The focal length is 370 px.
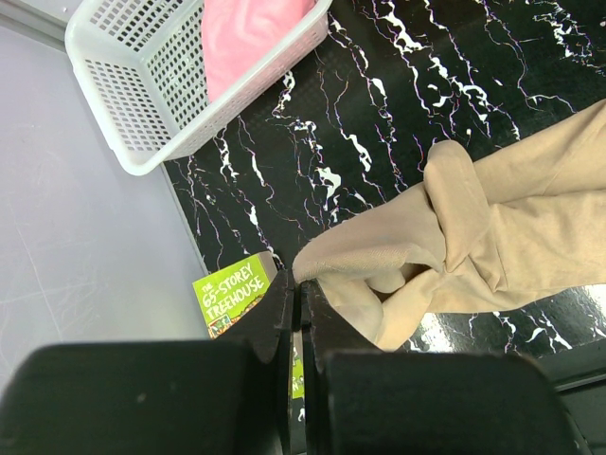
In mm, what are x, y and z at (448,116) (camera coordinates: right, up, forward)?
(167, 133, 426)

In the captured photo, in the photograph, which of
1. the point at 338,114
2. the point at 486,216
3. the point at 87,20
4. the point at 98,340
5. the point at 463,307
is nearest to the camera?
the point at 486,216

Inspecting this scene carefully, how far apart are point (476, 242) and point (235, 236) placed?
1.093ft

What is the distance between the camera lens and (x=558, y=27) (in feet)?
1.252

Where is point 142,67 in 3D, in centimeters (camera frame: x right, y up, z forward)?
(-26.2, 26.4, 59.3)

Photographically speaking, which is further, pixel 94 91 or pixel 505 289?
pixel 94 91

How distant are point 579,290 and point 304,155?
1.151ft

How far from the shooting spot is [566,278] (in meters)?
0.361

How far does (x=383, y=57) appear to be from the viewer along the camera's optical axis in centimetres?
45.3

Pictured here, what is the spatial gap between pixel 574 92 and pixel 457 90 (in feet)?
0.372

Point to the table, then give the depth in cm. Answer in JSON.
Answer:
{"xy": [379, 114], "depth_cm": 45.7}

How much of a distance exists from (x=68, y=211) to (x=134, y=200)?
0.359ft

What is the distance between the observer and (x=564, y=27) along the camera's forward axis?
37.9cm

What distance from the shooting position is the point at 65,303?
16.00 inches

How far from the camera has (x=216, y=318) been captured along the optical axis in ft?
1.748

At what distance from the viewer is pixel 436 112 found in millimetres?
431

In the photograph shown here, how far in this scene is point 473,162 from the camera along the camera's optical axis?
1.348 ft

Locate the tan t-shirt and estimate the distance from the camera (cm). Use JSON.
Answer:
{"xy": [502, 238], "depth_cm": 37.0}

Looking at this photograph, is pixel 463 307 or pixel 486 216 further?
pixel 463 307
